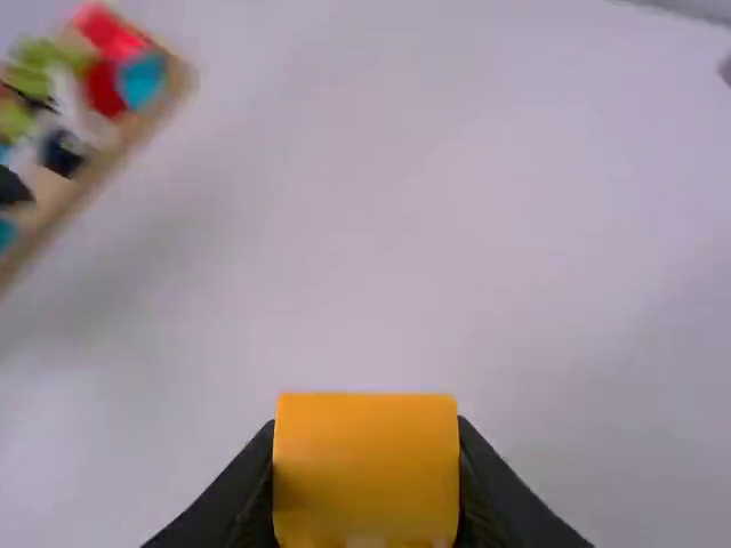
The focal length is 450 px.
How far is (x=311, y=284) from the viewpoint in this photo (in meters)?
0.266

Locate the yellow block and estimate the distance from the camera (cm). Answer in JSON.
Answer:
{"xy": [366, 472], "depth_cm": 7.6}

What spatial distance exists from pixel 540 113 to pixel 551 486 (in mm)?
197

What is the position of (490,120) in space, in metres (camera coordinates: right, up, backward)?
(0.074, 0.096, -0.268)

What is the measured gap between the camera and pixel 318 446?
0.078 meters

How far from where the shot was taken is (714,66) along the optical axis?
0.229 m

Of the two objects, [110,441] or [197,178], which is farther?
[197,178]

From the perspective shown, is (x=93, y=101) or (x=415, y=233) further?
(x=93, y=101)

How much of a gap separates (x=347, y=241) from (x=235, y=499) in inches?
8.48

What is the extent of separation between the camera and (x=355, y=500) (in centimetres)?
7.5

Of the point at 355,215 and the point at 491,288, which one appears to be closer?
the point at 491,288

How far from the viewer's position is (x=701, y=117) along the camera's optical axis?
220 mm

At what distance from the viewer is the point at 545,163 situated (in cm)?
24.1

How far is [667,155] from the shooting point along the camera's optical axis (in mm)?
217

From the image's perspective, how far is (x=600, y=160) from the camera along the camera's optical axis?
23.0 centimetres

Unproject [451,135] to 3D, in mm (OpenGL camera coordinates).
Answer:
(52, 89, -275)

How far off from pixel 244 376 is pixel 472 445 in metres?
0.202

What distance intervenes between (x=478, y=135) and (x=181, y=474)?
258 mm
